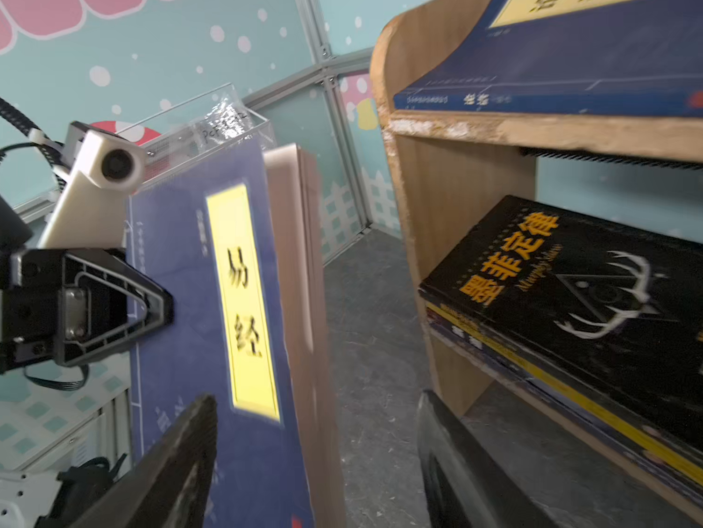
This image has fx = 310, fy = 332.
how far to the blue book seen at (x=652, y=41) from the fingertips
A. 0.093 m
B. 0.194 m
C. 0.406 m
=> B.
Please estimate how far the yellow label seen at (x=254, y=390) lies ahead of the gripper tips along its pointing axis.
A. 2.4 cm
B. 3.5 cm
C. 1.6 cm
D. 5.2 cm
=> B.
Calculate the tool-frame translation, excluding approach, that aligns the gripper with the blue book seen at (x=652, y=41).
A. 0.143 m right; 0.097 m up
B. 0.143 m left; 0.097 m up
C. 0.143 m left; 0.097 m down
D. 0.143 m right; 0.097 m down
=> A.
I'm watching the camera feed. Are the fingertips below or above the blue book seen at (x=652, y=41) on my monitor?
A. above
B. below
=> B.
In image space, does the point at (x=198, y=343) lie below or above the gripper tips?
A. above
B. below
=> A.
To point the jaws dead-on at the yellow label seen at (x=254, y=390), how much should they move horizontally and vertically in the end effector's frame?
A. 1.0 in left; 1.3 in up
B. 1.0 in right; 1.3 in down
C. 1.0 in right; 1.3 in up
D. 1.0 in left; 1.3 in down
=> D.
